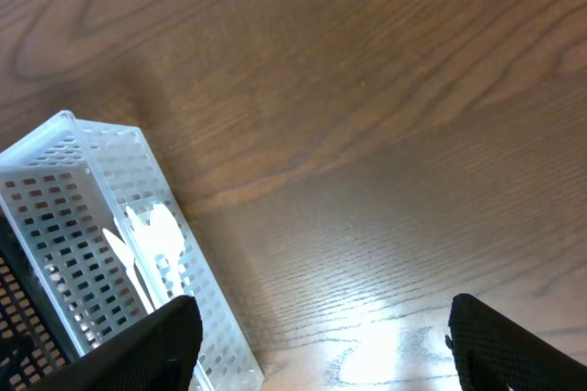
Measured only along the gripper's pointing direction, how far away from the fingertips is the white basket located at (76, 174)? A rough figure will do.
approximately 304 mm
Does reaching the white basket located at (76, 174) mean moving the hand left or right?
left
